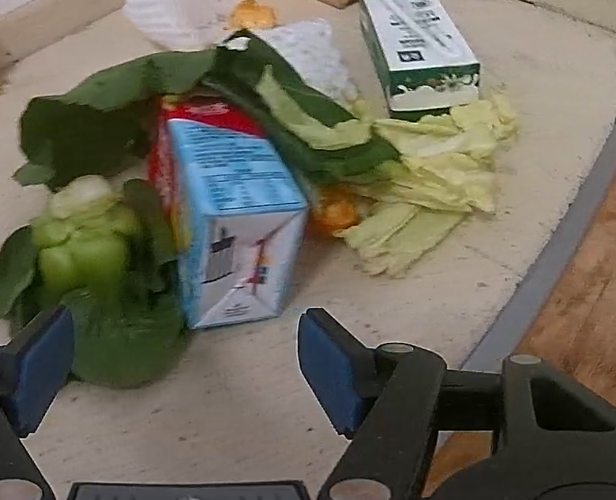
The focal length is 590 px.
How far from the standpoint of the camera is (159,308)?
0.827 ft

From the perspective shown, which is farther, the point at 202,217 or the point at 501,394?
the point at 202,217

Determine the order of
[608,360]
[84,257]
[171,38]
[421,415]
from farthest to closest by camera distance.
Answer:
[171,38]
[84,257]
[608,360]
[421,415]

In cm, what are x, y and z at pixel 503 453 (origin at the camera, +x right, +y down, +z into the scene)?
(2.5, 2.6, 6.8)

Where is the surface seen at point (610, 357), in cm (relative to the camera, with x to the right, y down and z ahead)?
(12.0, 4.4, 20.7)

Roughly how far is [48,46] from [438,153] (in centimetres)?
36.8

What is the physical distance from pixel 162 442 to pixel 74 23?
16.22 inches

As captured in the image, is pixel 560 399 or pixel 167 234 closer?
pixel 560 399

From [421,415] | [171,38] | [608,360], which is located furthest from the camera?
[171,38]

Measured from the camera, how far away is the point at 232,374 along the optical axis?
24.0 centimetres

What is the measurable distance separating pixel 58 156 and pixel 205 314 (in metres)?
0.11

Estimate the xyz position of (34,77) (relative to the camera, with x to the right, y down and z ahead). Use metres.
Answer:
(-0.221, -0.140, 0.428)

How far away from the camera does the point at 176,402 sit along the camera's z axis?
0.23 metres

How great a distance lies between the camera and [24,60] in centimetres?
45.3

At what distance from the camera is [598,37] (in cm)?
41.8

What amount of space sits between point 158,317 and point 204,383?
3.5cm

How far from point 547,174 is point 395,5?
6.04 inches

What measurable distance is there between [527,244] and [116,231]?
19.5 centimetres

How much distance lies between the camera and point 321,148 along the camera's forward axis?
254mm

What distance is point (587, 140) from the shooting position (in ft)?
1.09

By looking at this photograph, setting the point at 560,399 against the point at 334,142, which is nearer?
the point at 560,399

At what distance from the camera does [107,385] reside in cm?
22.9

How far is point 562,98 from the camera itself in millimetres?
361
